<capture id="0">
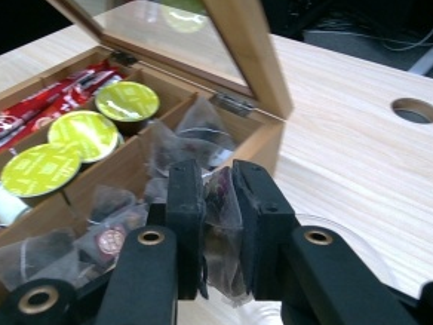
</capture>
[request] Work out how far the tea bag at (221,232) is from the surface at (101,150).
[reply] approximately 18.6 centimetres
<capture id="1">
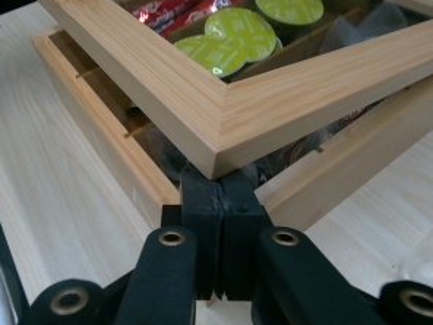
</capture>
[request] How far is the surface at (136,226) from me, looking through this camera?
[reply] approximately 21.8 centimetres
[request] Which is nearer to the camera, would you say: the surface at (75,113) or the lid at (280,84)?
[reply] the lid at (280,84)
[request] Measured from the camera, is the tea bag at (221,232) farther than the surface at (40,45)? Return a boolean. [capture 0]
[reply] false
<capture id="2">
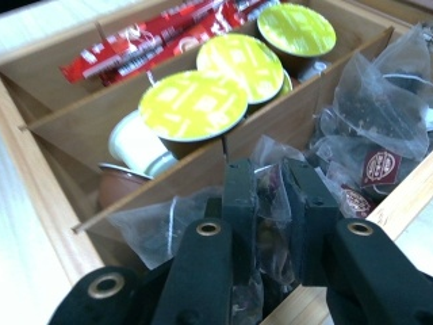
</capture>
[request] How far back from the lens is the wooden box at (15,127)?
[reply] approximately 15.2 centimetres
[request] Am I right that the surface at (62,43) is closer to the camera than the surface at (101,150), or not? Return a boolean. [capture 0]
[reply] false
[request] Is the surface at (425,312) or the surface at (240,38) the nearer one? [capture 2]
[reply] the surface at (425,312)
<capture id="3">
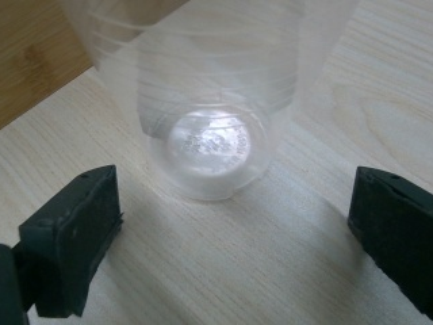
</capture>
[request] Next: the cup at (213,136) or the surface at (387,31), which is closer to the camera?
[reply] the cup at (213,136)
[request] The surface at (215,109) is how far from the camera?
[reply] approximately 11.2 centimetres
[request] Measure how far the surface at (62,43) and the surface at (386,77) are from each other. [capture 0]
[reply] approximately 48.9 centimetres
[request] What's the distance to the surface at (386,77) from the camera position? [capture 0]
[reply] approximately 44.5 centimetres
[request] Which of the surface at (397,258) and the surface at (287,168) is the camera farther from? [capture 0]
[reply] the surface at (287,168)
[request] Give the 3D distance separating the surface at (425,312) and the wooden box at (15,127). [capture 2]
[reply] approximately 17.5 centimetres
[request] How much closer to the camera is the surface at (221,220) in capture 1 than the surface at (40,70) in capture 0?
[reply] 37.5 centimetres
